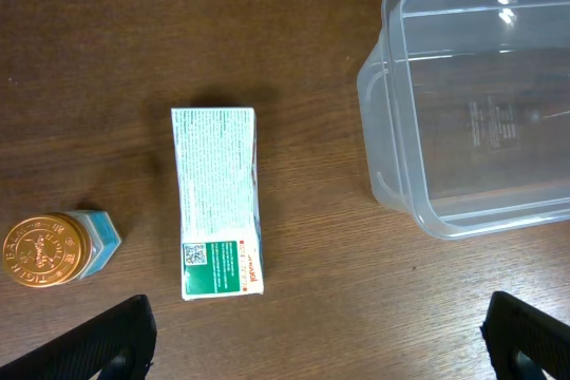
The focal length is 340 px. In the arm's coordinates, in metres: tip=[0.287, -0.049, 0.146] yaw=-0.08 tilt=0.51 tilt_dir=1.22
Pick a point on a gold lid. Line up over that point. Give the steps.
Gold lid: pixel (43, 247)
Spot straight below the gripper: (289, 243)
Error right in the picture: about -0.132 m
Error up in the picture: about 0.005 m
Picture right, in the arm's axes = (cos(yaw), sin(yaw)) = (cos(-0.08), sin(-0.08)) = (0.997, -0.080)
Picture up, in the arm's axes = (-sin(yaw), cos(yaw)) = (0.080, 0.997)
Move = error right * picture right + error up * picture up = -0.132 * (0.997, -0.080) + 0.005 * (0.080, 0.997) = (-0.131, 0.016) m
Target = tip + move = (0.287, -0.049) + (-0.131, 0.016) = (0.156, -0.033) m
Length of the move = sqrt((-0.131)^2 + 0.016^2) = 0.132 m
Lined up to begin with (within 0.02 m)? 0.132 >= 0.02, so no
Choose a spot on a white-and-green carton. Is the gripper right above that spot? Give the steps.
White-and-green carton: pixel (214, 131)
Spot straight below the gripper: (289, 243)
Error right in the picture: about -0.049 m
Error up in the picture: about 0.074 m
Picture right, in the arm's axes = (cos(yaw), sin(yaw)) = (cos(-0.08), sin(-0.08)) = (0.997, -0.080)
Picture up, in the arm's axes = (-sin(yaw), cos(yaw)) = (0.080, 0.997)
Move = error right * picture right + error up * picture up = -0.049 * (0.997, -0.080) + 0.074 * (0.080, 0.997) = (-0.043, 0.078) m
Target = tip + move = (0.287, -0.049) + (-0.043, 0.078) = (0.244, 0.029) m
Length of the move = sqrt((-0.043)^2 + 0.078^2) = 0.089 m
Lined up (within 0.02 m)? 0.089 >= 0.02, so no
